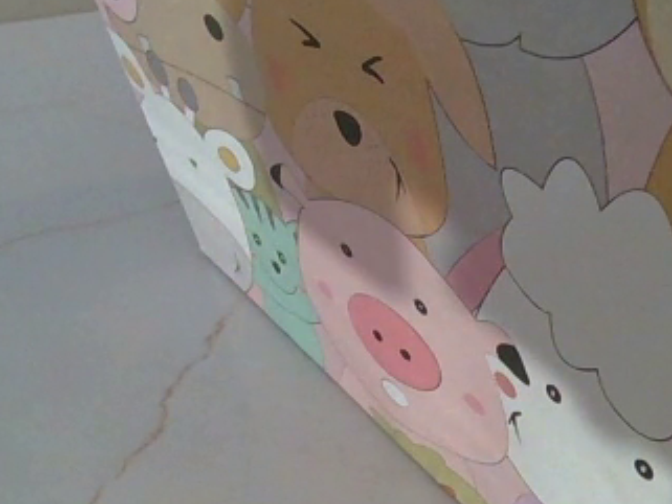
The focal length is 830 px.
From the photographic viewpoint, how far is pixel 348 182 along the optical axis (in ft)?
0.496

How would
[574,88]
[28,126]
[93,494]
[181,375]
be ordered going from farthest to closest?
[28,126], [181,375], [93,494], [574,88]

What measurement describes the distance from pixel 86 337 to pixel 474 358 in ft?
0.453

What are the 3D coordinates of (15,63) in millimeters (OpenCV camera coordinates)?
(-144, -84, 390)

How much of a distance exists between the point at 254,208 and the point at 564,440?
3.85 inches

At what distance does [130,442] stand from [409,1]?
0.141 m

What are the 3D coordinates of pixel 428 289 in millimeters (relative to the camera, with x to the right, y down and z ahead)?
(16, 7, 145)

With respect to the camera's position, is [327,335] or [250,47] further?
[327,335]

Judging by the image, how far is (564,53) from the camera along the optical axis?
92mm

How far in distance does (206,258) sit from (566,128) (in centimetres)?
17.8

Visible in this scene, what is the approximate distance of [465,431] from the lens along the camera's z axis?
0.160m

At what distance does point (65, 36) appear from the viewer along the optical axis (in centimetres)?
40.4

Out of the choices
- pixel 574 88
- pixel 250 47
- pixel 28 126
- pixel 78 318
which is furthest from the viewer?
pixel 28 126

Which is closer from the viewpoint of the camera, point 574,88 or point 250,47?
point 574,88

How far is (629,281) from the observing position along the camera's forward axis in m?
0.099

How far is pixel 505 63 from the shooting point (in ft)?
0.331

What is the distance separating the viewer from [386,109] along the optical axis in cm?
12.8

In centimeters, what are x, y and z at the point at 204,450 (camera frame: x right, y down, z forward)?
(-3.3, 4.9, 20.2)

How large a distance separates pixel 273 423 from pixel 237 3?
102mm

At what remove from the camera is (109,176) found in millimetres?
306

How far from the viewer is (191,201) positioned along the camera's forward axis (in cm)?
23.9

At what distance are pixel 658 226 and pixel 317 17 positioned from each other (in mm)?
65

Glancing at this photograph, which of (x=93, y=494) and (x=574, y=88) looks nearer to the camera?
(x=574, y=88)
